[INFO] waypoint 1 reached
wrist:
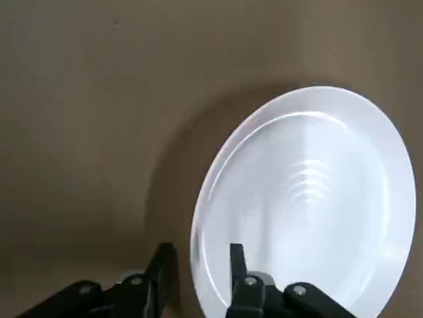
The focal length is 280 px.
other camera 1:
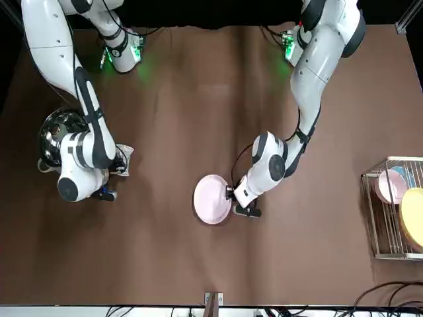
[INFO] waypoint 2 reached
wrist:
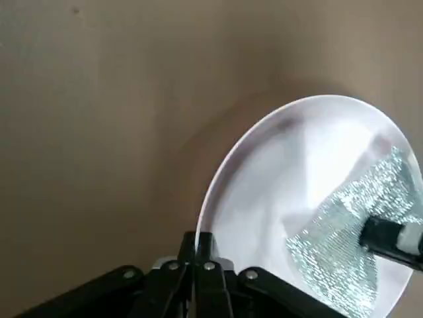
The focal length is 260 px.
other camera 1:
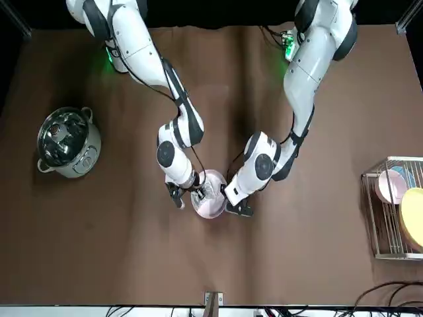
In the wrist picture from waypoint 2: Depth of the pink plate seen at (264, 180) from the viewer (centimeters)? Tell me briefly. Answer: Roughly 17.3 cm from the viewpoint.
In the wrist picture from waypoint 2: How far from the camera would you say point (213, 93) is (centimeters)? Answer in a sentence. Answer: It's roughly 15.8 cm from the lens.
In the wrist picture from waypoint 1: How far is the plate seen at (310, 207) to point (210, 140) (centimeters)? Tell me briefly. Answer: Around 8.2 cm, point to point.
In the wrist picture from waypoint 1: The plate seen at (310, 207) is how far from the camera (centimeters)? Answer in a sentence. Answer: That's 18.8 cm.
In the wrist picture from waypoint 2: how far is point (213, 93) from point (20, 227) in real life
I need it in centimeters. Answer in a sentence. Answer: The distance is about 12.9 cm.
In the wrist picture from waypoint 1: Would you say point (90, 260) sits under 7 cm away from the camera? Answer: No
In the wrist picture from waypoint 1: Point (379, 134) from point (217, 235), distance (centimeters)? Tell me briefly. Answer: Approximately 13.5 cm.
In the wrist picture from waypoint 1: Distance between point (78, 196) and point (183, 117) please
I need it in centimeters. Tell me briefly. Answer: 7.0 cm
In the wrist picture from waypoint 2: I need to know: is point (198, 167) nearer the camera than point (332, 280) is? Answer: Yes
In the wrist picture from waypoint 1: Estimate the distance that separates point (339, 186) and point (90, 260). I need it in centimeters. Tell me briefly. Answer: Looks like 16.5 cm.
